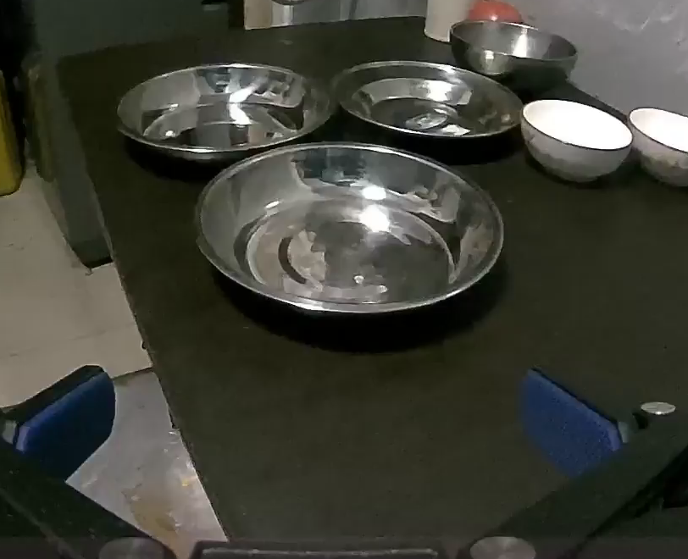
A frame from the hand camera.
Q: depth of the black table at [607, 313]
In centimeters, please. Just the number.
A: 33.1
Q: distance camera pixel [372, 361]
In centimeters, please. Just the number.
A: 29.8
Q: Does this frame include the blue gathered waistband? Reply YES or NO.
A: NO.
